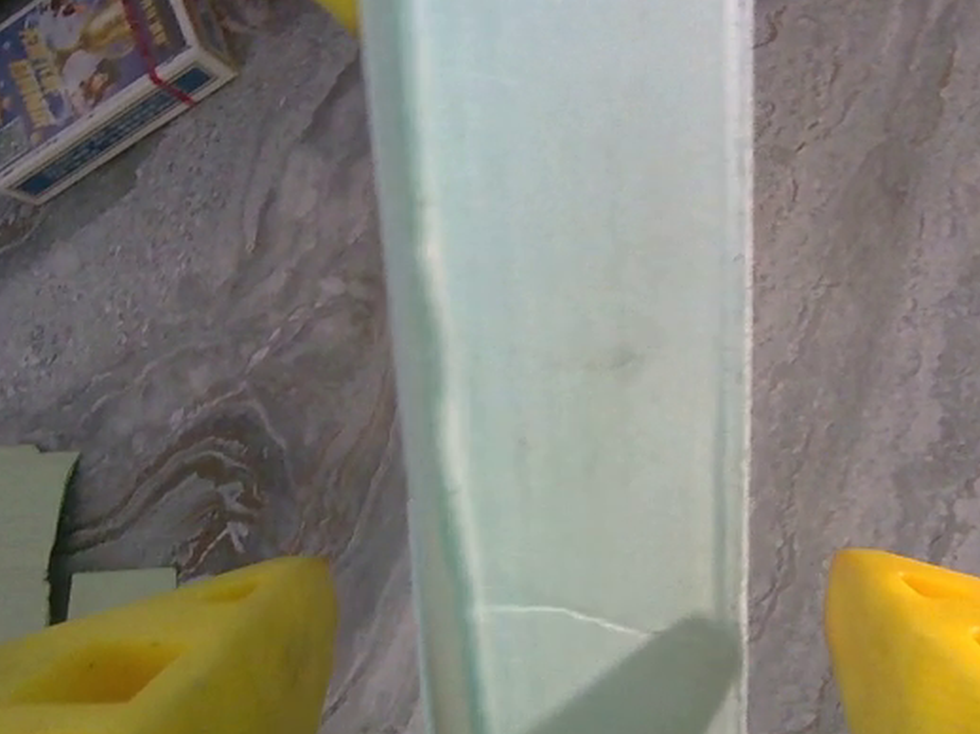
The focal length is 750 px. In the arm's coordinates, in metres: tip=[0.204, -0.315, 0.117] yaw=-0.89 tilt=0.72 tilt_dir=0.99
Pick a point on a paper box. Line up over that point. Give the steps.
Paper box: pixel (122, 50)
Spot straight below the gripper: (681, 544)
Error right in the picture ≈ -0.172 m
Error up in the picture ≈ 0.153 m
Picture right, in the arm's axes = (cos(yaw), sin(yaw)) = (cos(-0.89), sin(-0.89)) = (0.629, -0.777)
Picture up, in the arm's axes = (-sin(yaw), cos(yaw)) = (0.777, 0.629)
Move = error right · picture right + error up · picture up = -0.172 · (0.629, -0.777) + 0.153 · (0.777, 0.629) = (0.011, 0.230) m
New position = tip + move = (0.204, -0.315) + (0.011, 0.230) = (0.215, -0.085) m
Distance to move = √(0.011² + 0.230²) = 0.230 m
Already lined up (within 0.02 m)? 0.230 ≥ 0.02, so no
